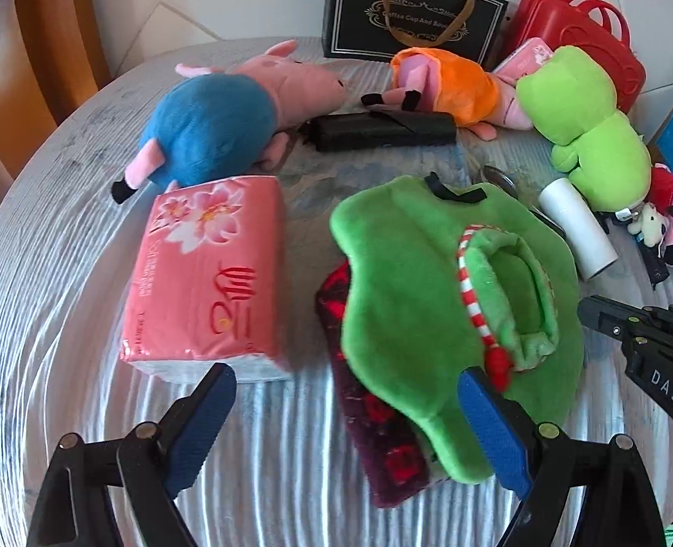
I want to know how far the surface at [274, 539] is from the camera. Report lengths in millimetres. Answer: 118
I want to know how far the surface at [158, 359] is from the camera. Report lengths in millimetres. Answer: 122
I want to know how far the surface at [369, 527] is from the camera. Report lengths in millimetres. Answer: 126
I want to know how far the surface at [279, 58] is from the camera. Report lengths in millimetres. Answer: 221
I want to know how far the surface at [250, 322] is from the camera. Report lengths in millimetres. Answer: 129
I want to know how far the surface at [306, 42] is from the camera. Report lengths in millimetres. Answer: 427
